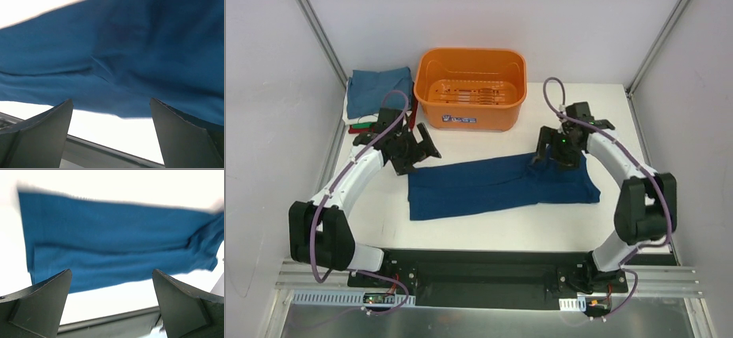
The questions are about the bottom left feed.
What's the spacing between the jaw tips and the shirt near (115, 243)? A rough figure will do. About 6 inches.
